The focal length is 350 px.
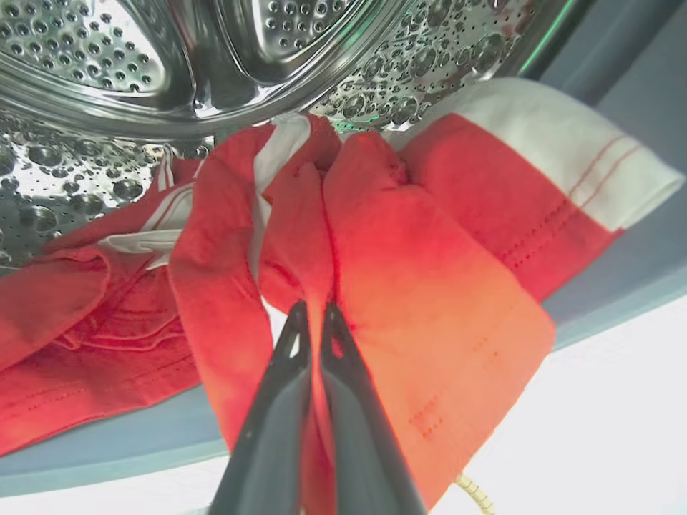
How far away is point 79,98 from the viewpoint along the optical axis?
12.43 inches

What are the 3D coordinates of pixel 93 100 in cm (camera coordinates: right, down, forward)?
(-24.3, -15.4, 32.2)

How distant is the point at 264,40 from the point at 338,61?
0.243 feet

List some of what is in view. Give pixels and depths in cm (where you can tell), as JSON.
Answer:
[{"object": "steel drum", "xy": [67, 86], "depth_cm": 30.8}, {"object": "clothes", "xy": [426, 287]}]

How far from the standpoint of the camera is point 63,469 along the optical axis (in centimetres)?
12.2

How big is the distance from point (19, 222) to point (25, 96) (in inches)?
5.51

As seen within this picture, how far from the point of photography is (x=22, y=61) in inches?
11.20

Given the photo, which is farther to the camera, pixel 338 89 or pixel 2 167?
pixel 338 89

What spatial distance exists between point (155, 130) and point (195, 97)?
53 mm

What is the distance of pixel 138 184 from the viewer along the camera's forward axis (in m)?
0.31

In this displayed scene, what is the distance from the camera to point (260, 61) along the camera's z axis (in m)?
0.35

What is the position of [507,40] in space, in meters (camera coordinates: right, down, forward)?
(0.128, -0.170, 0.287)

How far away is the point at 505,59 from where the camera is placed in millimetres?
287

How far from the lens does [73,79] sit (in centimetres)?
30.9

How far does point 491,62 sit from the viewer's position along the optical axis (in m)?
0.30

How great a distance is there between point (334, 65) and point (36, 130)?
0.930 feet
